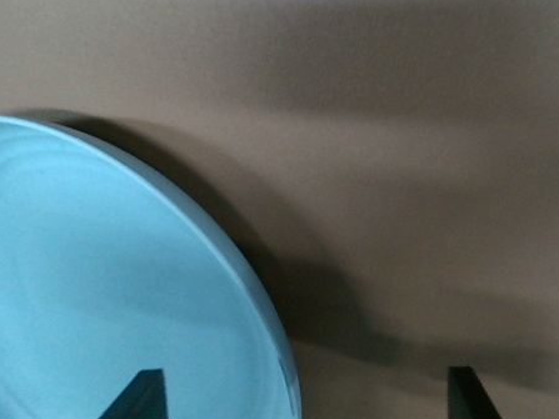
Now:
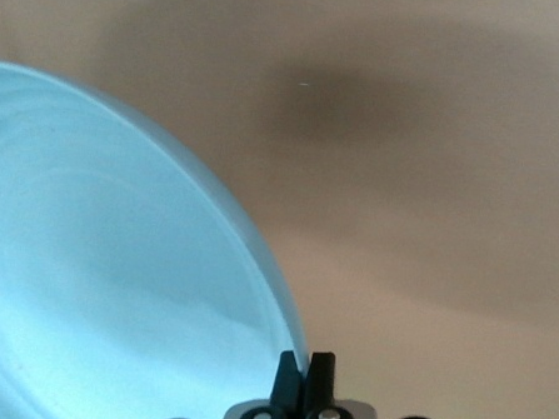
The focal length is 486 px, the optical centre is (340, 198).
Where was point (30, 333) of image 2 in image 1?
out of view
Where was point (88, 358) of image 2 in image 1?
out of view
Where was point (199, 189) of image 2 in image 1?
moved
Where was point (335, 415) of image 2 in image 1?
on the gripper
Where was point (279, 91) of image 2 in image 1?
out of view
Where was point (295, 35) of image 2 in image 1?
out of view
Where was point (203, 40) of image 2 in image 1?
out of view
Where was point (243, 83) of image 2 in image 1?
out of view
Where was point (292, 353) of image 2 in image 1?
on the gripper
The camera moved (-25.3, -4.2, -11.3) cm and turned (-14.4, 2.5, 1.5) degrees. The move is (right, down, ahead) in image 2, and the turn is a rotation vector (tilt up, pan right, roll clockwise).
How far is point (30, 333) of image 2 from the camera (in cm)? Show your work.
In image 1: out of view, so can't triangulate
Depth ≈ 21.1 cm
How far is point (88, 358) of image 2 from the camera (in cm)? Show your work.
In image 1: out of view, so can't triangulate
Depth ≈ 21.2 cm
